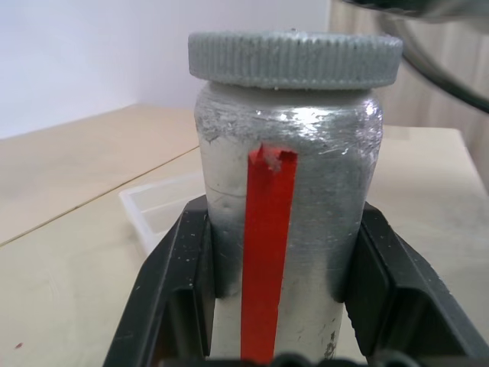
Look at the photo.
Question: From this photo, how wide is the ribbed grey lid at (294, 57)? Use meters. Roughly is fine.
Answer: Something like 0.01 meters.

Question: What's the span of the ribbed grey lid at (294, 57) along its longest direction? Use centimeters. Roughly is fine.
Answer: Somewhere around 5 centimeters.

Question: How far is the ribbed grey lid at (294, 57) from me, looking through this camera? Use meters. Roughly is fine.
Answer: The camera is 0.05 meters from the ribbed grey lid at (294, 57).

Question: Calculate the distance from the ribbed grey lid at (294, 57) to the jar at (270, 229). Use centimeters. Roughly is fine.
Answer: Looks like 3 centimeters.

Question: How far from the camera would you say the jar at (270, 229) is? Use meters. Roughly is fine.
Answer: Approximately 0.06 meters.

